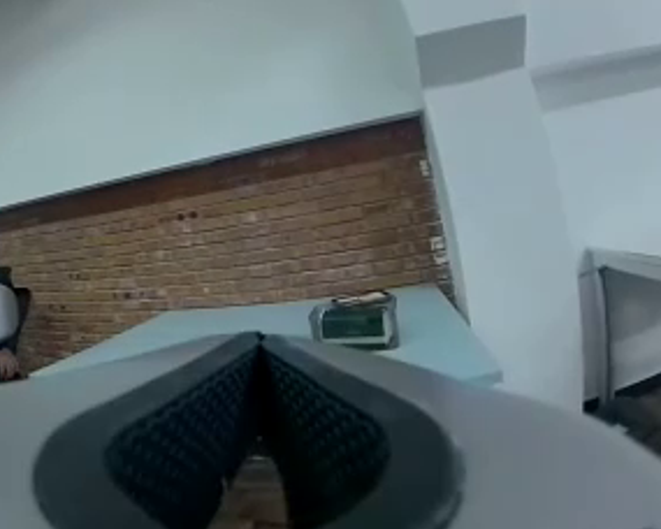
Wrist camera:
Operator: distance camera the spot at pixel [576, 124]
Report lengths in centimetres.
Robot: 131 cm.
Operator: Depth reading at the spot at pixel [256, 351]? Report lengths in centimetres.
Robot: 11 cm.
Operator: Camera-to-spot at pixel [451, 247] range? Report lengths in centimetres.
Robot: 136 cm.
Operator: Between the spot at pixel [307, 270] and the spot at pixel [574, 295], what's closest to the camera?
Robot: The spot at pixel [574, 295].
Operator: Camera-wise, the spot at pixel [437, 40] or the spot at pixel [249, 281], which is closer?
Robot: The spot at pixel [437, 40].
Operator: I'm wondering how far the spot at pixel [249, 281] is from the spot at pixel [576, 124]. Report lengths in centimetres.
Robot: 158 cm.
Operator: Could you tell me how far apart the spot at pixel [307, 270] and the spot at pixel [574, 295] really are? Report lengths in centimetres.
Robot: 103 cm.
